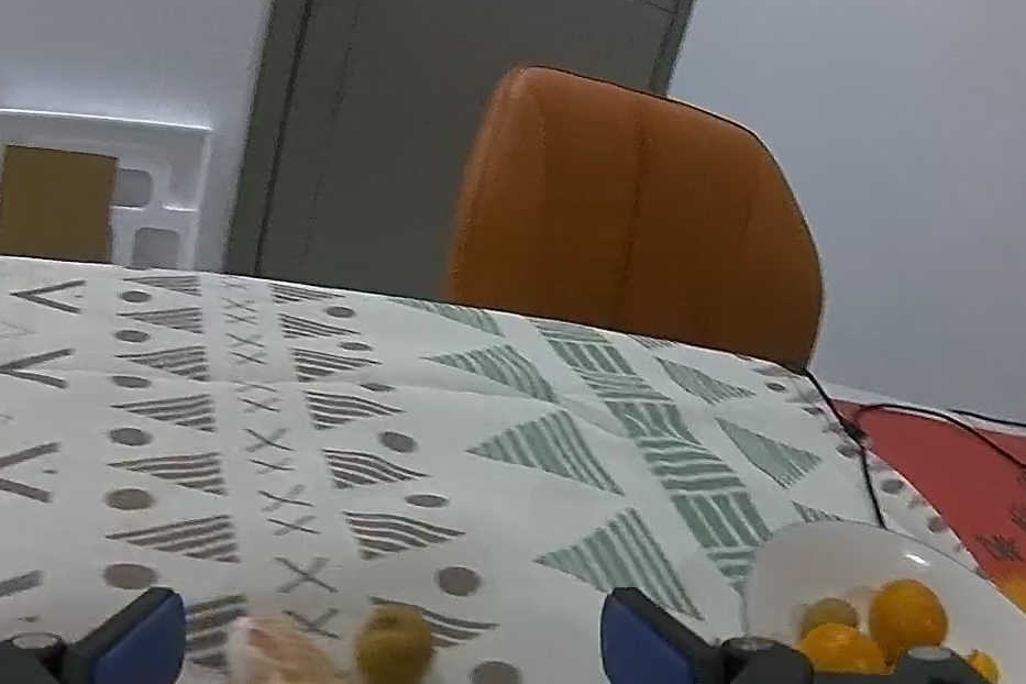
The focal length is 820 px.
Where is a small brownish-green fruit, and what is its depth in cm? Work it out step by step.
Pixel: (395, 647)
Edges: (355, 648), (432, 648)
Size in the image = 432 - 355 = 77 px
True size ~ 2.6 cm
Distance from the camera = focal length * true size / size in the image = 820 * 2.6 / 77 = 27.7 cm
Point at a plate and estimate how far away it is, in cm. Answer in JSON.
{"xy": [804, 563], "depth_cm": 33.1}
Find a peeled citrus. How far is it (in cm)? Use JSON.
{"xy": [908, 617], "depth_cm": 30.6}
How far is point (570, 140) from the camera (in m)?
0.77
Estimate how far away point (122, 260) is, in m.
1.65
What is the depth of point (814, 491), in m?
0.45
